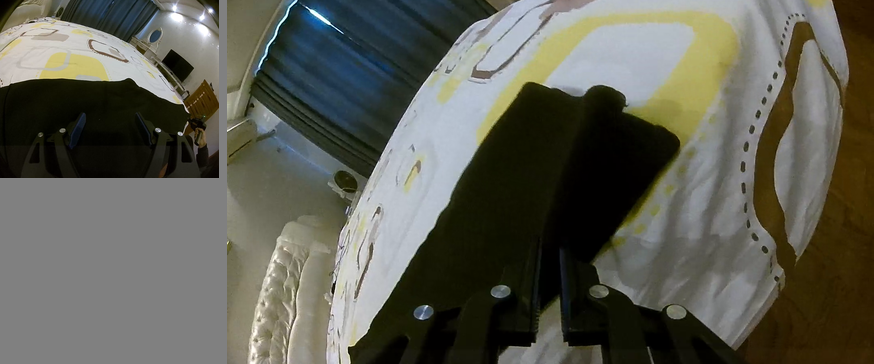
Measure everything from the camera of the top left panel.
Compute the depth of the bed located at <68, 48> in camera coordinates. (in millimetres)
About 262 mm.
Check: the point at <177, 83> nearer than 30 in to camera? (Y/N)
N
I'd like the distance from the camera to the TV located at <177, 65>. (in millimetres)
It's 1465 mm away.
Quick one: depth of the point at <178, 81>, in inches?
Looks like 57.1 in.
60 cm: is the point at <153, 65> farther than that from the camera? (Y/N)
Y
